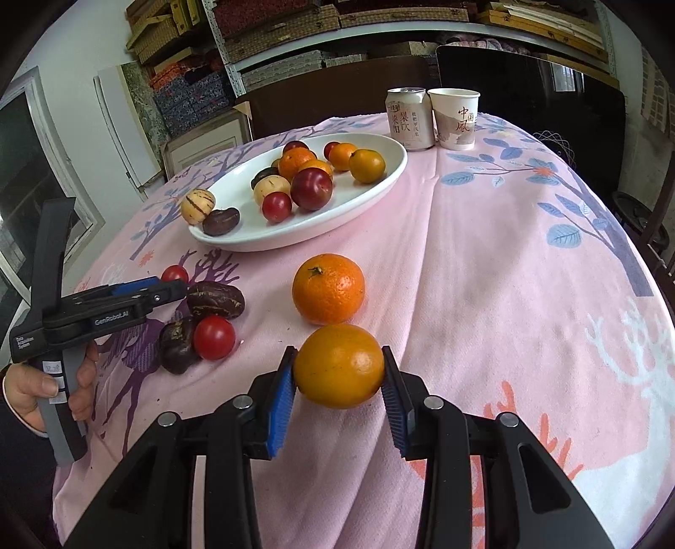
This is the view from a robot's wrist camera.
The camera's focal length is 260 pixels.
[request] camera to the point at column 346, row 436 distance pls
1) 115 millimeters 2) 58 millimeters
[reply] 1
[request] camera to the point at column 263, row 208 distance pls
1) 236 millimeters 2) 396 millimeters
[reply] 1
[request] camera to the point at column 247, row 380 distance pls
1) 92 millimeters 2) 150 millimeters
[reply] 2
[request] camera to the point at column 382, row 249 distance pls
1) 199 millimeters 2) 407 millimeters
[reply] 1
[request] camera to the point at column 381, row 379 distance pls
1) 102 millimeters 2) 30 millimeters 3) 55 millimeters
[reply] 1
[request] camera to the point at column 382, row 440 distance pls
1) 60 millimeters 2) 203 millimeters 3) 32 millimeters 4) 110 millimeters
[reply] 4
